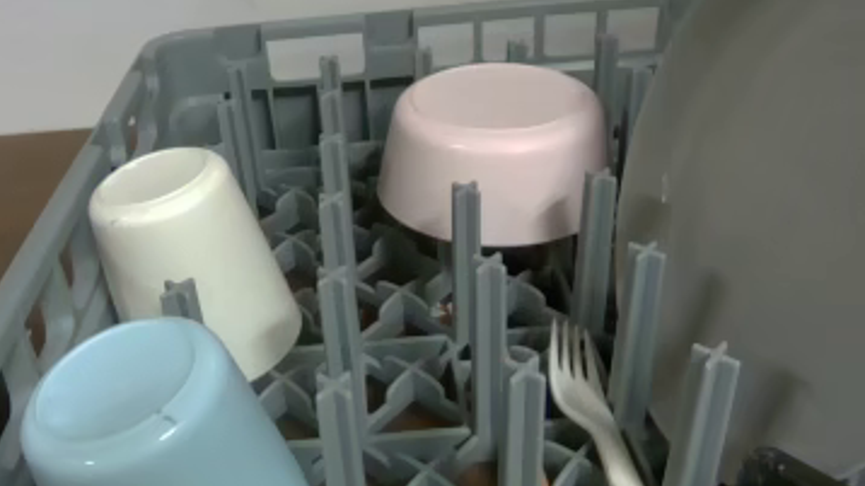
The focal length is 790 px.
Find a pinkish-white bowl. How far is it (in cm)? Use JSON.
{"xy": [498, 122], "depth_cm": 35.3}
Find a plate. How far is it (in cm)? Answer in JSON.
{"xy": [842, 184], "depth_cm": 23.5}
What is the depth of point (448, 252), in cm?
39.0
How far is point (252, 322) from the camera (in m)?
0.316
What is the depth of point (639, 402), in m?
0.291
